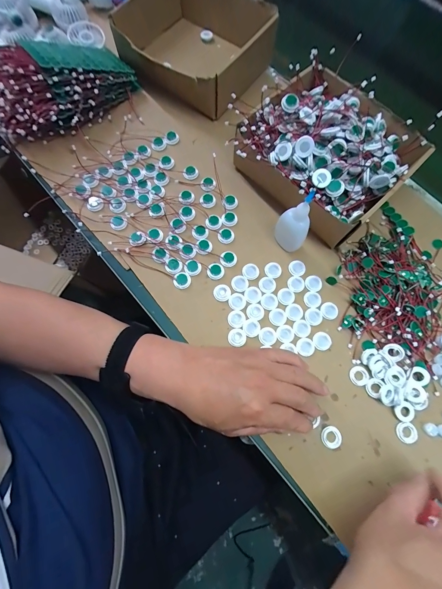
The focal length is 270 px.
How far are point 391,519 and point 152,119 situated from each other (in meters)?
0.585

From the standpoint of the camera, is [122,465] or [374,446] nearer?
[374,446]

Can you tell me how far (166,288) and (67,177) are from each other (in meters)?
0.226

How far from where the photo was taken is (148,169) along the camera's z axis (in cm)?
40.6

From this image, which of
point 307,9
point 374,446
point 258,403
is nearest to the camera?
point 258,403

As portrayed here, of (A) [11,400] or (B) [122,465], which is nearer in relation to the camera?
(A) [11,400]

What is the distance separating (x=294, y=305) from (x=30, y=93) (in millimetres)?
452

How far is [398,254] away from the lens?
0.376m

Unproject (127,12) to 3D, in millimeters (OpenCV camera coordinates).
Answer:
(-155, -470, 445)

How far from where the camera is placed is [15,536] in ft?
0.712

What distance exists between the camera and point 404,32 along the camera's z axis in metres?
0.646

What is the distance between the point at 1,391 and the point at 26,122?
361mm

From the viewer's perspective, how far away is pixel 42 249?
113.4 cm

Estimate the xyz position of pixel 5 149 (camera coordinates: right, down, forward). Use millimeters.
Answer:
(-334, -226, 415)

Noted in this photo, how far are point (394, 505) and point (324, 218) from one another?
1.007 feet

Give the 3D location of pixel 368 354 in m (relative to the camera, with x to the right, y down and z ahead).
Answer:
(0.183, 0.075, 0.332)

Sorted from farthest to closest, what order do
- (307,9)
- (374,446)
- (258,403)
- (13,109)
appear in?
(307,9) > (13,109) > (374,446) > (258,403)

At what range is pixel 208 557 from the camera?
85.1cm

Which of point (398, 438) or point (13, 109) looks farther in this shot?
point (13, 109)

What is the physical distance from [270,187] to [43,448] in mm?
469

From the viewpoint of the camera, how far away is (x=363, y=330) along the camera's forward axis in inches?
13.51

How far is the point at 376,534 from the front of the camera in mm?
231

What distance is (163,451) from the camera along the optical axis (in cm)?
40.4
